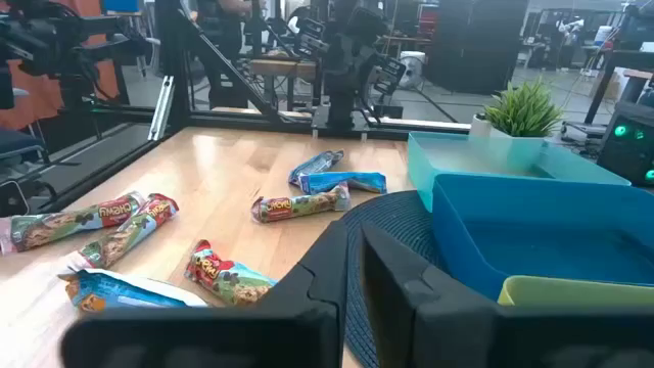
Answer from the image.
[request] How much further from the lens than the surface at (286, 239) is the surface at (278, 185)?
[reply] Around 0.129 metres deeper.
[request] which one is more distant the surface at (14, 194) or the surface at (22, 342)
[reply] My answer is the surface at (14, 194).
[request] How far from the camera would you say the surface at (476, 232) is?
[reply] Its depth is about 0.427 metres.
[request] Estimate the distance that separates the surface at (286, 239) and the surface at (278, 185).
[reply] About 0.146 metres.
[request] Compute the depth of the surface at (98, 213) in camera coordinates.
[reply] Close to 0.376 metres.
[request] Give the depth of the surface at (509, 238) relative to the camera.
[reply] Close to 0.420 metres.
